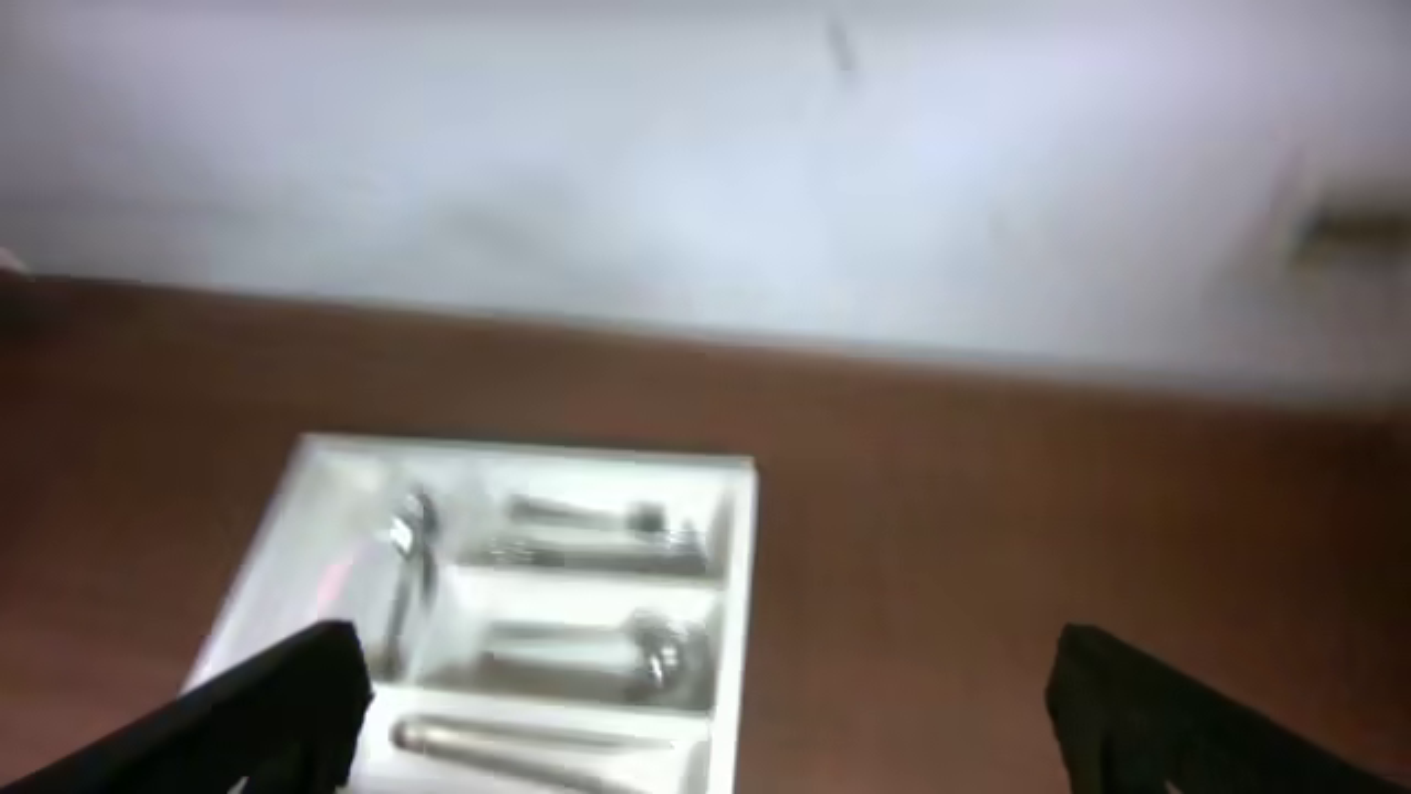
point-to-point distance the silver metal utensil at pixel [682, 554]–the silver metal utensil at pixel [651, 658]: 9.7 cm.
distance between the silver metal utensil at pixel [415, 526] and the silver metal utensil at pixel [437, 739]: 19.4 cm.
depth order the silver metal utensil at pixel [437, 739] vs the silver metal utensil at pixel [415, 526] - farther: The silver metal utensil at pixel [415, 526].
